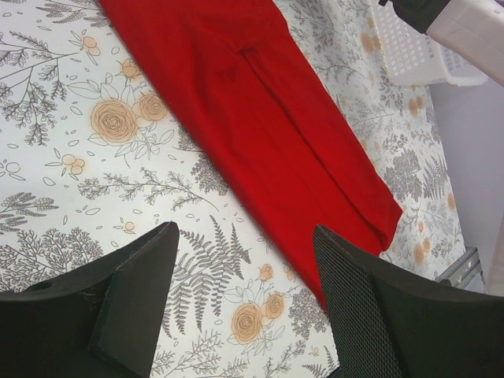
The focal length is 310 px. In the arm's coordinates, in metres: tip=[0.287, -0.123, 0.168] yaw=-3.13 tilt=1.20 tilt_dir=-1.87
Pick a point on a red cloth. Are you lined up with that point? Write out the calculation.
Red cloth: at (228, 68)
Spot straight below the gripper: (135, 242)
Error right in the image ≈ 0.081 m
Error up in the image ≈ 0.193 m
Image right, in the arm's axes = (cos(yaw), sin(yaw)) = (cos(-3.13), sin(-3.13)) = (-1.000, -0.012)
Image up, in the arm's axes = (-sin(yaw), cos(yaw)) = (0.012, -1.000)
Move = error right × image right + error up × image up = 0.081 × (-1.000, -0.012) + 0.193 × (0.012, -1.000) = (-0.079, -0.194) m
New position = tip + move = (0.287, -0.123) + (-0.079, -0.194) = (0.208, -0.317) m
Length of the move = √((-0.079)² + (-0.194)²) = 0.209 m
Lined up (within 0.02 m)? 0.209 ≥ 0.02, so no
